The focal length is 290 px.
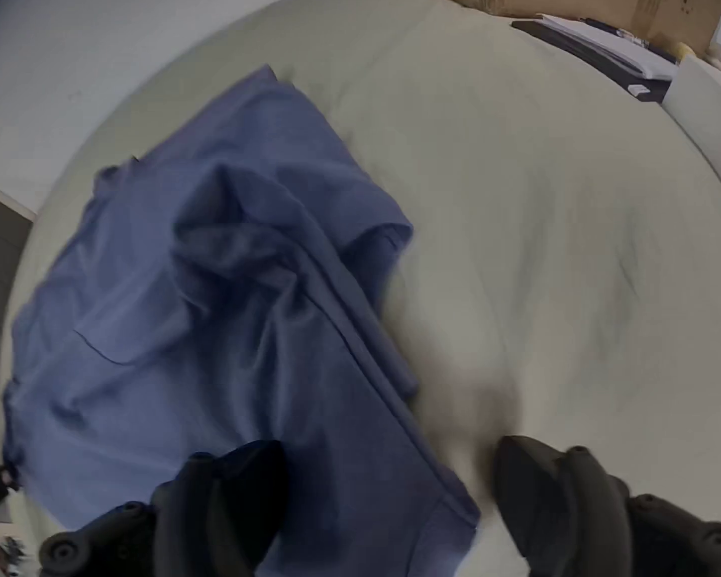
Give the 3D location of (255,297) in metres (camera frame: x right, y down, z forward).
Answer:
(-0.049, 0.003, 0.129)

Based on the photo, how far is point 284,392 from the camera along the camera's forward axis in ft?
0.35

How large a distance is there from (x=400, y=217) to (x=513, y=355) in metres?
0.07

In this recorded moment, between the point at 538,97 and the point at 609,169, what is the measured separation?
0.07 m

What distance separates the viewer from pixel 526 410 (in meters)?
0.08

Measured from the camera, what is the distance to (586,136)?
4.51 inches

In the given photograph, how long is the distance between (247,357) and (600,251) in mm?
162

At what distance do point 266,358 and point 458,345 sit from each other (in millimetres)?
78

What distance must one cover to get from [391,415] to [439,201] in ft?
0.29

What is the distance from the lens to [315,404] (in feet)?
0.34

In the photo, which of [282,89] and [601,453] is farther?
[282,89]

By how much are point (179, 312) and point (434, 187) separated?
13.8 cm

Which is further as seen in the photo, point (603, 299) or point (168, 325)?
point (168, 325)

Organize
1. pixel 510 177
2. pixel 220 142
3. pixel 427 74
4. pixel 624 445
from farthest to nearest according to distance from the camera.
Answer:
pixel 220 142 → pixel 427 74 → pixel 510 177 → pixel 624 445

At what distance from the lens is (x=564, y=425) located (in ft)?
0.25

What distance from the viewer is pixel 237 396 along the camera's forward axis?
0.373 ft

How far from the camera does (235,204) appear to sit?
15.2 centimetres

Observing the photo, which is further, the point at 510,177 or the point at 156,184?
the point at 156,184

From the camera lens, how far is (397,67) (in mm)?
168

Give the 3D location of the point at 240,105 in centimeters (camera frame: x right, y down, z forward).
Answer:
(-9.9, -14.9, 19.2)

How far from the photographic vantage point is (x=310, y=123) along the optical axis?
0.540 ft

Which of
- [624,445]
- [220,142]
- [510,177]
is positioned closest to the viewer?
[624,445]

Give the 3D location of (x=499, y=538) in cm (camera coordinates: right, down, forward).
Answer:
(4.9, 9.1, 6.8)
